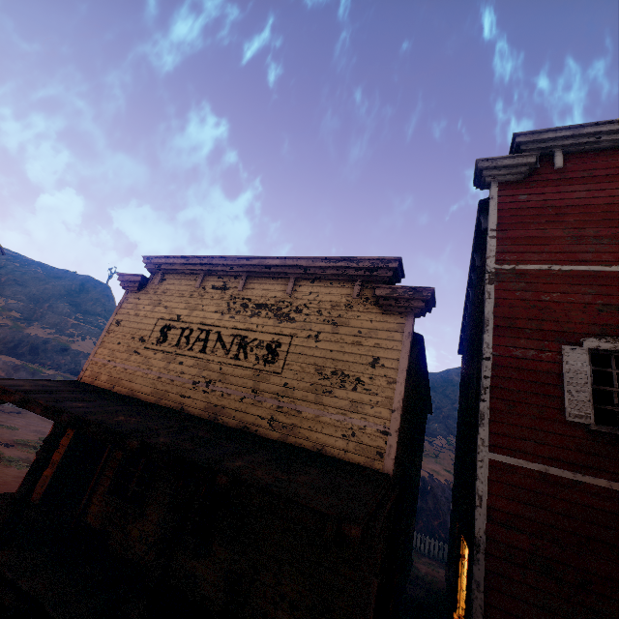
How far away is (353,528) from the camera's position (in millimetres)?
3664

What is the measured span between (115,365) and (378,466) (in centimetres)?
846

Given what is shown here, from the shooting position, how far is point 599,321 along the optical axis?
19.1 ft

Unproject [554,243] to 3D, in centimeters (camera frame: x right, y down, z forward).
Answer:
(538, -145, 679)

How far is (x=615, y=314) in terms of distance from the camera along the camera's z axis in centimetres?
581

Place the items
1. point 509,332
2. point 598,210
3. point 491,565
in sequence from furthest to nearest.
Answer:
1. point 598,210
2. point 509,332
3. point 491,565

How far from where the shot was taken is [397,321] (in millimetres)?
7125

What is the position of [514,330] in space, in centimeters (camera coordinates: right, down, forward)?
(416, 42, 630)

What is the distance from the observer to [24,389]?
7539 millimetres

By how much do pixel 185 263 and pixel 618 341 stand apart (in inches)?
436

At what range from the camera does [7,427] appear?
19.9 metres

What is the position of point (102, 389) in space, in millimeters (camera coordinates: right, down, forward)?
(-6206, 2387, 9258)

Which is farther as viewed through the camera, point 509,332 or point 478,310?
point 478,310

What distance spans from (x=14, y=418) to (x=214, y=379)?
1036 inches

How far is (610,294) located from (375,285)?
4.46 m

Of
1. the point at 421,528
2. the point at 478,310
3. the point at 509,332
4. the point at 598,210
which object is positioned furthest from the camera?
the point at 421,528

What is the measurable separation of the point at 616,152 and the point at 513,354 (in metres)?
5.65

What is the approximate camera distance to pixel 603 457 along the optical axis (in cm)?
500

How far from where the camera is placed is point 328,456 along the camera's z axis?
631 cm

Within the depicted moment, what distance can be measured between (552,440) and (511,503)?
1.29 metres

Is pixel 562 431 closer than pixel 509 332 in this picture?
Yes

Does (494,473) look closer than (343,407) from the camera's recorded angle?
Yes

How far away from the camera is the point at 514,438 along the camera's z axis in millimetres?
5516
